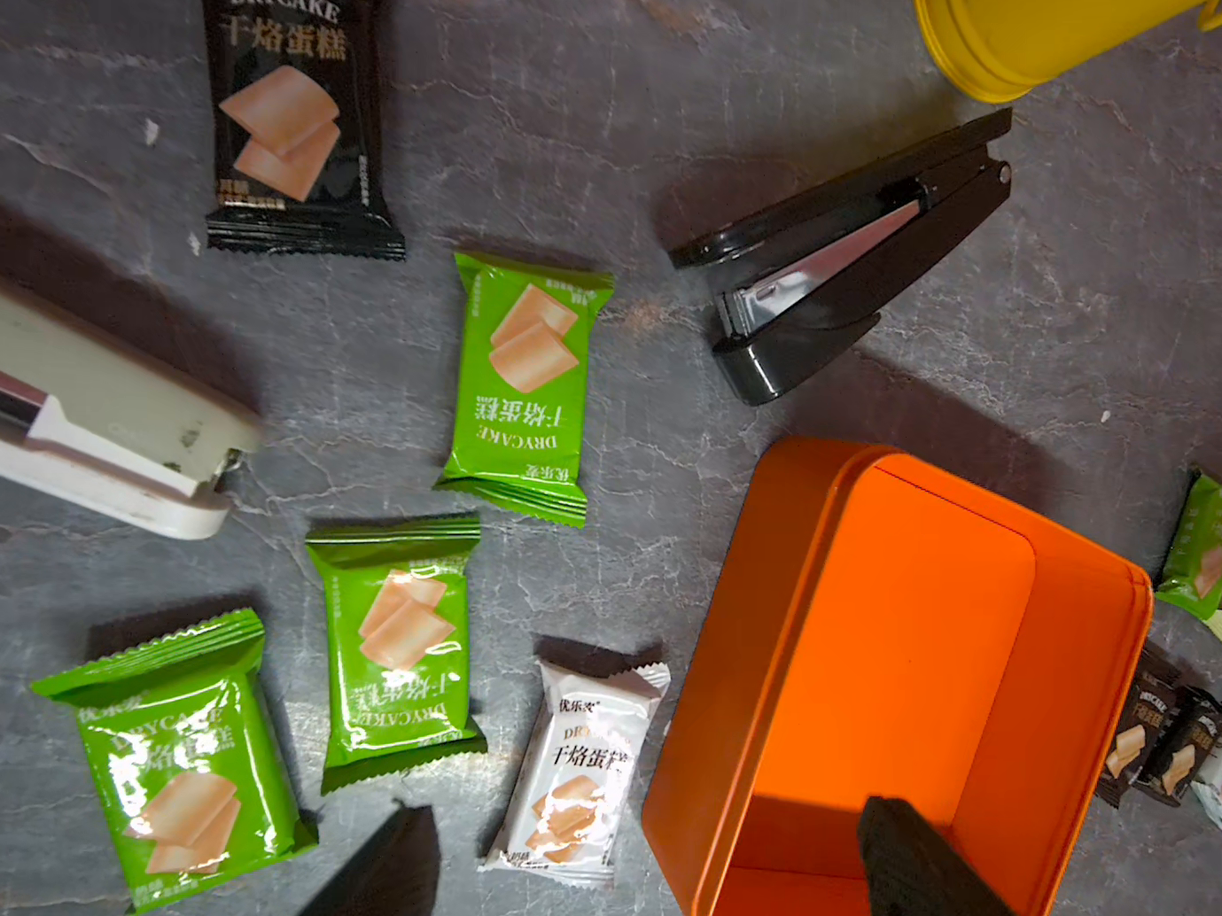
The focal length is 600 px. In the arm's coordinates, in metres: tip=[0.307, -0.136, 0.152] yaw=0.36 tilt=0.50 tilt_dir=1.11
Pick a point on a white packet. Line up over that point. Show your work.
White packet: pixel (554, 839)
Spot straight below the gripper: (514, 586)
Error right in the picture ≈ 0.010 m
Error up in the picture ≈ -0.090 m
Picture right, in the arm's axes = (cos(yaw), sin(yaw)) = (cos(0.36), sin(0.36)) = (0.936, 0.352)
Picture up, in the arm's axes = (-sin(yaw), cos(yaw)) = (-0.352, 0.936)
Move = error right · picture right + error up · picture up = 0.010 · (0.936, 0.352) + (-0.090) · (-0.352, 0.936) = (0.041, -0.081) m
Goal = tip + move = (0.307, -0.136) + (0.041, -0.081) = (0.348, -0.217) m
Distance to move = √(0.041² + (-0.081)²) = 0.091 m
Lined up already (within 0.02 m)? 0.091 ≥ 0.02, so no
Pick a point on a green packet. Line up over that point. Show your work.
Green packet: pixel (188, 769)
Spot straight below the gripper: (514, 586)
Error right in the picture ≈ -0.101 m
Error up in the picture ≈ -0.039 m
Picture right, in the arm's axes = (cos(yaw), sin(yaw)) = (cos(0.36), sin(0.36)) = (0.936, 0.352)
Picture up, in the arm's axes = (-sin(yaw), cos(yaw)) = (-0.352, 0.936)
Move = error right · picture right + error up · picture up = -0.101 · (0.936, 0.352) + (-0.039) · (-0.352, 0.936) = (-0.081, -0.072) m
Goal = tip + move = (0.307, -0.136) + (-0.081, -0.072) = (0.226, -0.208) m
Distance to move = √((-0.081)² + (-0.072)²) = 0.108 m
Lined up already (within 0.02 m)? 0.108 ≥ 0.02, so no
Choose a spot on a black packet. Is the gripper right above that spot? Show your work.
Black packet: pixel (294, 16)
Spot straight below the gripper: (514, 586)
Error right in the picture ≈ -0.057 m
Error up in the picture ≈ 0.165 m
Picture right, in the arm's axes = (cos(yaw), sin(yaw)) = (cos(0.36), sin(0.36)) = (0.936, 0.352)
Picture up, in the arm's axes = (-sin(yaw), cos(yaw)) = (-0.352, 0.936)
Move = error right · picture right + error up · picture up = -0.057 · (0.936, 0.352) + 0.165 · (-0.352, 0.936) = (-0.111, 0.134) m
Goal = tip + move = (0.307, -0.136) + (-0.111, 0.134) = (0.196, -0.002) m
Distance to move = √((-0.111)² + 0.134²) = 0.174 m
Lined up (within 0.02 m)? 0.174 ≥ 0.02, so no
